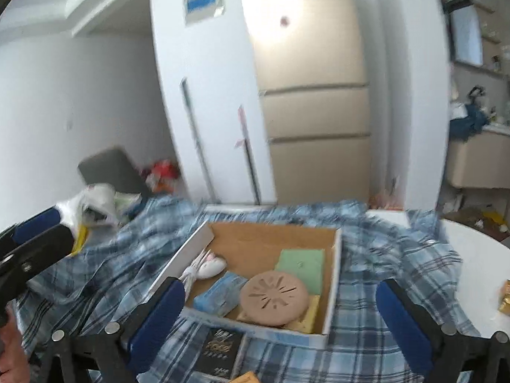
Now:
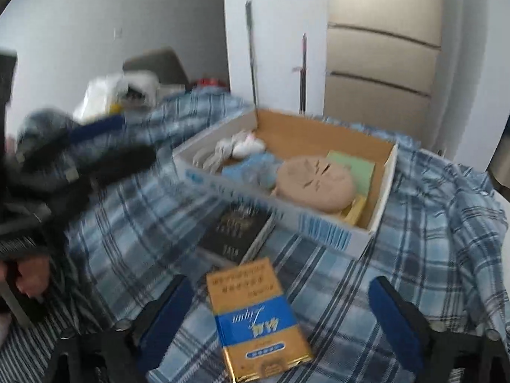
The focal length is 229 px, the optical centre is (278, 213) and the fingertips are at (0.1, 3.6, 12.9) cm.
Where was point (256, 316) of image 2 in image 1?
out of view
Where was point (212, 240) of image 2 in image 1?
[204, 362]
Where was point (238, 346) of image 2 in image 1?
out of view
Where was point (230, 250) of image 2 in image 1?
[220, 371]
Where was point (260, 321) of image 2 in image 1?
out of view
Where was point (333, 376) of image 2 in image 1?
out of view
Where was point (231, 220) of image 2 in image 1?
[214, 345]
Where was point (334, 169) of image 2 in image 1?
[286, 281]
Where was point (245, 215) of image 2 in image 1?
[224, 338]
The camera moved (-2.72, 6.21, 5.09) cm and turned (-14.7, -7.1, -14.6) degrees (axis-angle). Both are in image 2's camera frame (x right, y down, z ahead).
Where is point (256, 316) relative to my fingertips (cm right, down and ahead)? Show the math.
Match in image 1: out of view, so can't triangulate
Estimated depth: about 14.6 cm
Right of the camera: about -1.5 cm
Down from the camera: about 7.1 cm
From the fingertips = (right, down, depth) - fingertips = (-1.5, 7.1, 14.6) - (0.1, 3.6, 12.9) = (-1.6, 3.5, 1.7) cm
Between the fingers? no
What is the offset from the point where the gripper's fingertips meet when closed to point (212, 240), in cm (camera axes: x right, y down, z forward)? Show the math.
Match in image 1: (204, 362)
Lens distortion: too large to triangulate
Estimated depth: about 19.2 cm
Right of the camera: about -5.8 cm
Down from the camera: about 2.3 cm
From the fingertips = (right, down, depth) - fingertips = (-5.8, 2.3, 19.2) - (0.1, 3.6, 12.9) = (-5.9, -1.3, 6.3) cm
Between the fingers? no
